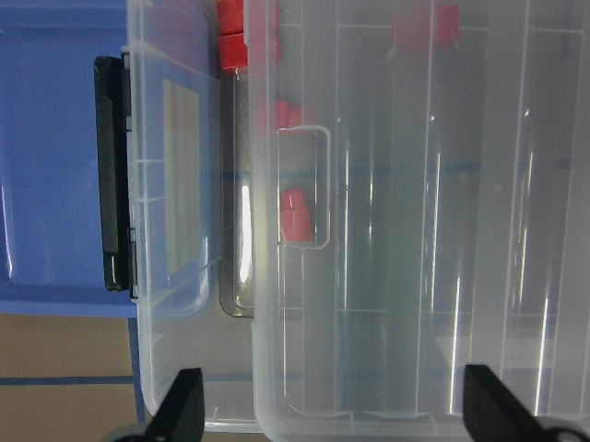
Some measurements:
How far laterally do the gripper fingers have to travel to be aligned with the black latch located at 112,69? Reply in plain English.
Measured sideways from the fingers, the position of the black latch located at 112,69 is 14.7 cm left.
Going by the picture from the wrist, should the gripper shift up or shift down to point at the black latch located at 112,69? Reply in plain English.
For the jaws to point directly at the black latch located at 112,69, the camera frame direction is up.
how far ahead of the gripper tips is the black latch located at 112,69 along its axis
Reply in plain English.
Along the tool axis, the black latch located at 112,69 sits beyond the tool tip by 16.4 cm.
